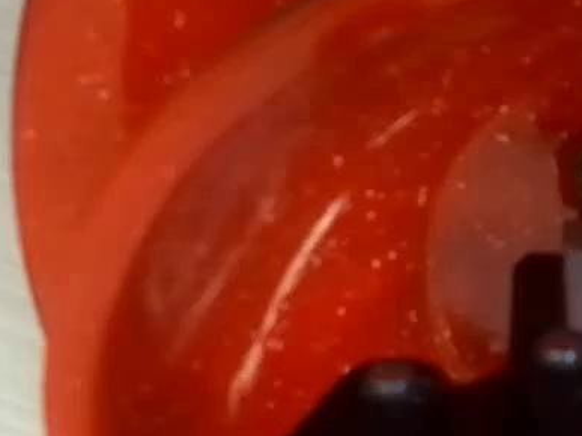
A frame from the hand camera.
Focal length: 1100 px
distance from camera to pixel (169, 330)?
It's 169 mm away.
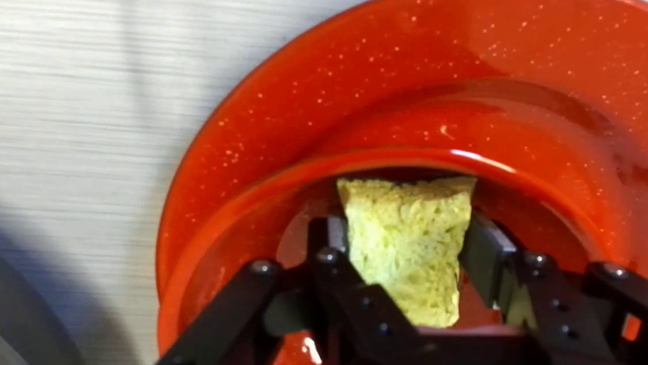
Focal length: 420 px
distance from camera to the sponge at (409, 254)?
It's 156 mm away.
